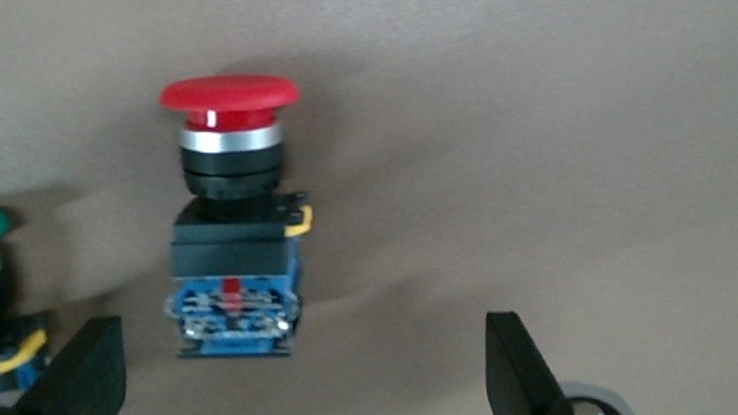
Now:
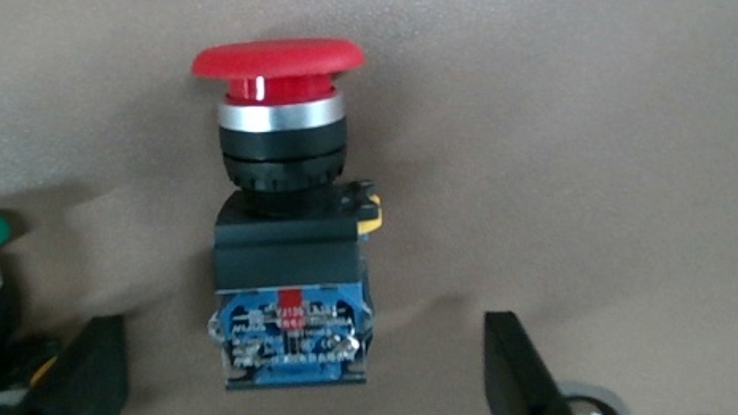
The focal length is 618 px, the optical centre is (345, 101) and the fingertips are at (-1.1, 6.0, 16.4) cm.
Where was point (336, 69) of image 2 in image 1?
[275, 104]
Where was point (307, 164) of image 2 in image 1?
[247, 179]
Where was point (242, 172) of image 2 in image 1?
[196, 183]
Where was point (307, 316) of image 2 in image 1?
[244, 300]
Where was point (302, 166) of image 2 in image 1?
[243, 180]
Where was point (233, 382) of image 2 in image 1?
[183, 351]
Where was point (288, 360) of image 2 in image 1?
[228, 335]
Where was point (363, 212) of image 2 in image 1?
[291, 219]
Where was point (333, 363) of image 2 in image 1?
[264, 339]
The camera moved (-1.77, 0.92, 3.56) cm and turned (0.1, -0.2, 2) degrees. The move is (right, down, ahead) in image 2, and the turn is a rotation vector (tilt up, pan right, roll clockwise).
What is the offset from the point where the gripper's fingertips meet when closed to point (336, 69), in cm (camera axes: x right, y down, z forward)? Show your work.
Same point in image 1: (275, 104)
Lens distortion: small
Corrected for the turn = (275, 104) rotated by (-0.1, 0.2, -2) degrees = (277, 107)
Disparity in x = 277 − 336 = -59 px
Pixels from centre = 277 − 345 = -68 px
Depth = (focal length × move right − pixels from centre × move ahead) ÷ disparity = (618 × (-1.77) − (-68) × 3.56) ÷ (-59) = (-1093.86 − (-242.08)) ÷ (-59) = -851.78 ÷ (-59) = 14.4 cm
Right of the camera = (x − centre x) × depth ÷ focal length = (336 − 345) × 14.4 ÷ 618 = -0.2 cm
Down from the camera = (y − centre y) × depth ÷ focal length = (69 − 101) × 14.4 ÷ 618 = -0.7 cm
Offset = (right, down, depth) − fingertips = (-0.2, -0.7, 14.4) − (-1.1, 6.0, 16.4) = (0.9, -6.7, -2.0) cm
Between the fingers? no
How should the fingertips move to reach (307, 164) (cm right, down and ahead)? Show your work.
Same point in image 1: (247, 179)
Lens distortion: small
Corrected for the turn = (247, 179) rotated by (-0.1, 0.2, -2) degrees = (252, 183)
Disparity in x = 252 − 307 = -55 px
Pixels from centre = 252 − 345 = -93 px
Depth = (focal length × move right − pixels from centre × move ahead) ÷ disparity = (618 × (-1.77) − (-93) × 3.56) ÷ (-55) = (-1093.86 − (-331.08)) ÷ (-55) = -762.78 ÷ (-55) = 13.9 cm
Right of the camera = (x − centre x) × depth ÷ focal length = (307 − 345) × 13.9 ÷ 618 = -0.9 cm
Down from the camera = (y − centre y) × depth ÷ focal length = (164 − 101) × 13.9 ÷ 618 = 1.4 cm
Offset = (right, down, depth) − fingertips = (-0.9, 1.4, 13.9) − (-1.1, 6.0, 16.4) = (0.2, -4.6, -2.5) cm
Between the fingers? no
